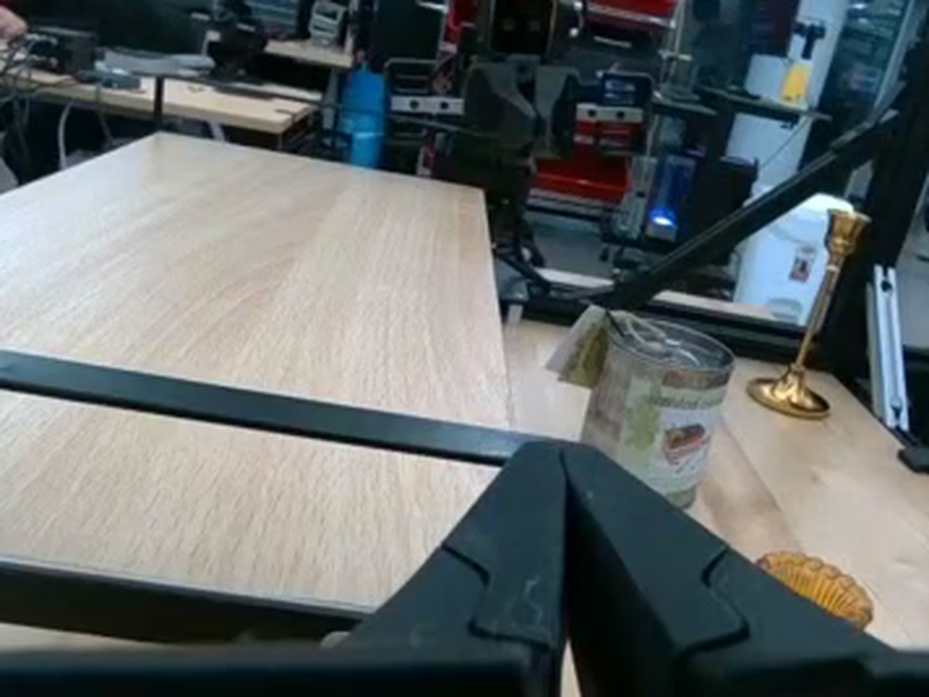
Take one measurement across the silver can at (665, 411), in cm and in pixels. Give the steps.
Real size ≈ 7.2 cm
Opposite edges: (594, 392), (715, 425)
Size in pixels = √((715 − 594)² + (425 − 392)²) = 125 px
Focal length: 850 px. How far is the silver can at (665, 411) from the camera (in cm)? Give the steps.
Distance = focal length × real size ÷ size in pixels = 850 × 7.2 ÷ 125 = 49.0 cm
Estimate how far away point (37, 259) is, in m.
0.273
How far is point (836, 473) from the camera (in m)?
0.591
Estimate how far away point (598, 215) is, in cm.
506.1
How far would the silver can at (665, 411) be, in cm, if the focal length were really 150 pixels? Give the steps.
Distance = focal length × real size ÷ size in pixels = 150 × 7.2 ÷ 125 = 8.6 cm
